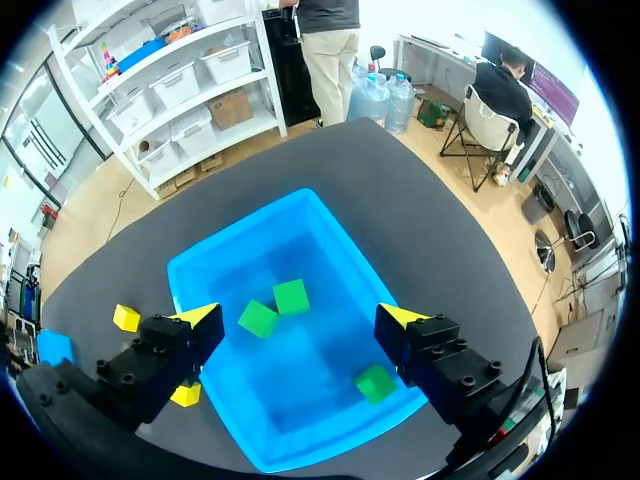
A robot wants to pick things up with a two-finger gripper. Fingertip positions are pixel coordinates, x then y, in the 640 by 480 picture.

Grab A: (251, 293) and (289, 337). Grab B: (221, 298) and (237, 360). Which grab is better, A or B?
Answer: A

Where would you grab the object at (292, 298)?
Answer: [[266, 291], [291, 329]]

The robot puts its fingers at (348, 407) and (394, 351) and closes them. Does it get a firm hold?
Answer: Yes

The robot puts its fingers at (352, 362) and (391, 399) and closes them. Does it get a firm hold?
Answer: Yes

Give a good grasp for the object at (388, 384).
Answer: [[351, 395], [394, 365]]

